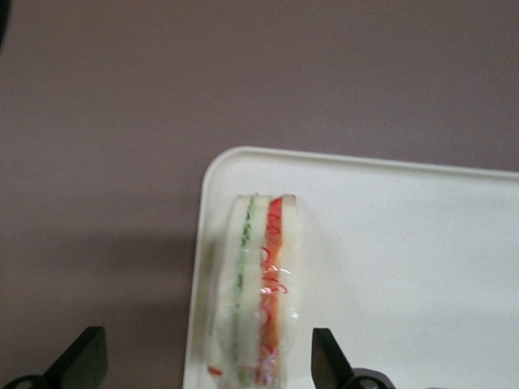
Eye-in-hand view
> Is the tray seen at (412, 258) on the left or right of the gripper as seen in the photo?
Right
> find the forward offset of the tray seen at (412, 258) from the fingertips along the gripper's pointing direction
Say it as you would aloud.
One hundred sixteen millimetres
